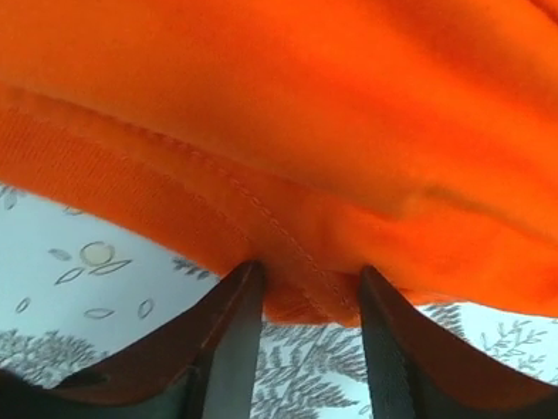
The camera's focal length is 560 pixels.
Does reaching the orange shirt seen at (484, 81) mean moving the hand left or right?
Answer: Confirmed: right.
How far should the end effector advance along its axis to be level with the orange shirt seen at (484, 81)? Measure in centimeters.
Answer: 1.9 centimeters.
